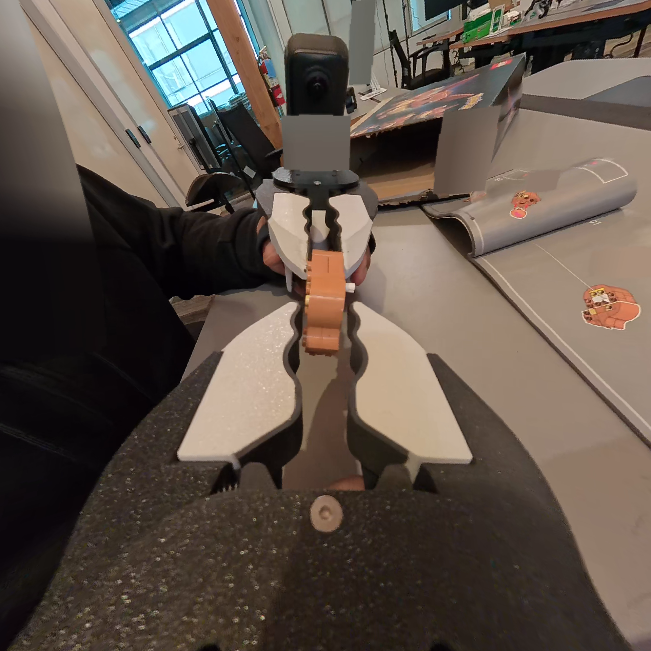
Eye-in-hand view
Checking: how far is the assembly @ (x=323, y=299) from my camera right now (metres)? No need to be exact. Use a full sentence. The distance from the camera to the assembly @ (x=323, y=299) is 0.12 metres.
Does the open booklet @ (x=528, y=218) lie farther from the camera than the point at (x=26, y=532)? yes
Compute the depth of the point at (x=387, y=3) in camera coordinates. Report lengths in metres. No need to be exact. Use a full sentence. Relative to the camera, the point at (x=387, y=3) sits at a depth of 4.03 metres.
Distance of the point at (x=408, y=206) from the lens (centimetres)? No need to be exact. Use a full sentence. The estimated depth of the point at (x=408, y=206) from the camera is 38 centimetres.
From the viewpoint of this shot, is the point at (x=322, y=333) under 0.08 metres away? no
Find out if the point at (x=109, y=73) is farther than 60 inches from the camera yes
